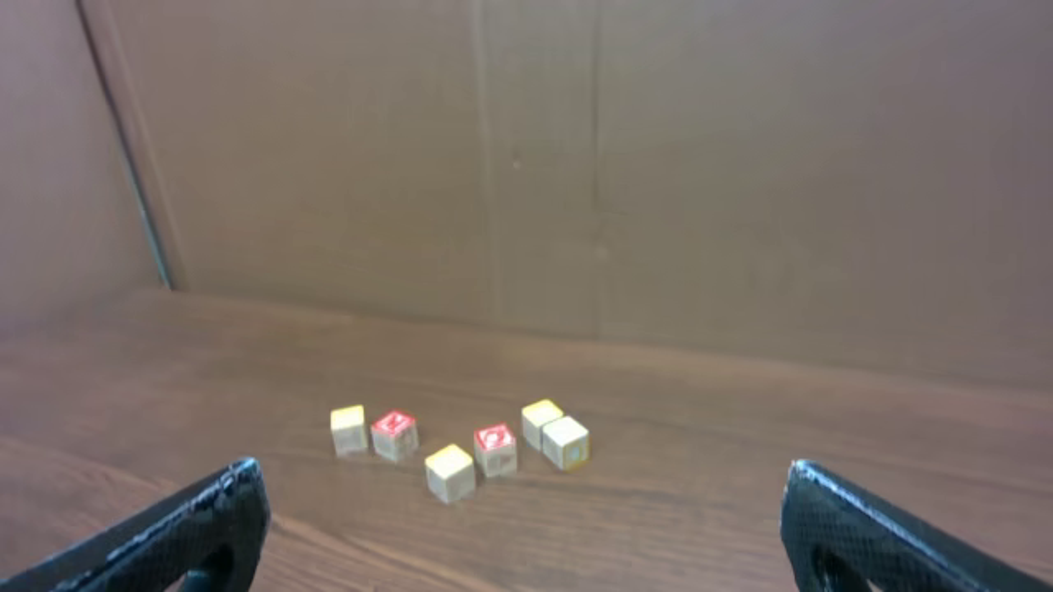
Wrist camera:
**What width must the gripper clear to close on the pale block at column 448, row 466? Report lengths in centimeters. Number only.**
4.0

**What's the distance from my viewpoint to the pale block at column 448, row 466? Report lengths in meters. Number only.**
0.437

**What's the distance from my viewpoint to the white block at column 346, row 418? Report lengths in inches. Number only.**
20.0

